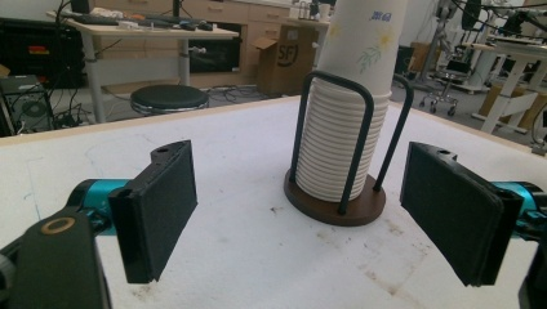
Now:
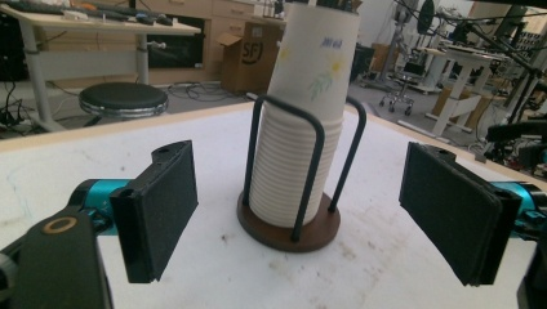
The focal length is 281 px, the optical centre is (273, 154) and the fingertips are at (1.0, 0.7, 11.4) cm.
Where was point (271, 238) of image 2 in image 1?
[318, 211]
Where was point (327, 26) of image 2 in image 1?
[376, 3]
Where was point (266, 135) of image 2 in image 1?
[314, 111]
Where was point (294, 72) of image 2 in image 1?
[343, 47]
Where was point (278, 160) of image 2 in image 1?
[326, 134]
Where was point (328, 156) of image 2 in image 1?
[375, 130]
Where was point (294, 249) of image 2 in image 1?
[341, 222]
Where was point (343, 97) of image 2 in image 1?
[392, 71]
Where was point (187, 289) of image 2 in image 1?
[243, 249]
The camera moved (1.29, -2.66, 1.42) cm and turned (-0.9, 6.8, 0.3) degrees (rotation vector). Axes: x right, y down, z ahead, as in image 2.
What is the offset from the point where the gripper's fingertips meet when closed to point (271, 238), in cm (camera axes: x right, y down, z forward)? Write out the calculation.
Same point in image 1: (318, 211)
Lens distortion: small
With the camera's turn undone = (318, 211) rotated by (0.9, -6.8, -0.3) degrees = (284, 206)
Parallax in y = 206 - 238 = -32 px
Pixels from centre = 206 - 154 = 52 px
Depth = (focal length * move down - pixels from centre * move ahead) / parallax = (281 * (-2.66) - 52 * 1.42) / (-32) = (-747.46 - 73.84) / (-32) = -821.3 / (-32) = 25.7 cm
Right of the camera = (x - centre x) * depth / focal length = (271 - 273) * 25.7 / 281 = -0.2 cm
Down from the camera = (y - centre y) * depth / focal length = (238 - 154) * 25.7 / 281 = 7.7 cm
From the fingertips = (right, down, depth) - fingertips = (-0.2, 7.7, 25.7) - (1.0, 0.7, 11.4) = (-1.2, 7.0, 14.3) cm
Between the fingers? no
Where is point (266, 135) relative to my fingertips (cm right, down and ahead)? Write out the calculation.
Same point in image 1: (314, 111)
Lens distortion: small
With the camera's turn undone = (314, 111) rotated by (0.9, -6.8, -0.3) degrees = (280, 107)
Parallax in y = 107 - 135 = -28 px
Pixels from centre = 107 - 154 = -47 px
Depth = (focal length * move down - pixels from centre * move ahead) / parallax = (281 * (-2.66) - (-47) * 1.42) / (-28) = (-747.46 - (-66.74)) / (-28) = -680.72 / (-28) = 24.3 cm
Right of the camera = (x - centre x) * depth / focal length = (266 - 273) * 24.3 / 281 = -0.6 cm
Down from the camera = (y - centre y) * depth / focal length = (135 - 154) * 24.3 / 281 = -1.6 cm
From the fingertips = (right, down, depth) - fingertips = (-0.6, -1.6, 24.3) - (1.0, 0.7, 11.4) = (-1.6, -2.3, 12.9) cm
Between the fingers? no
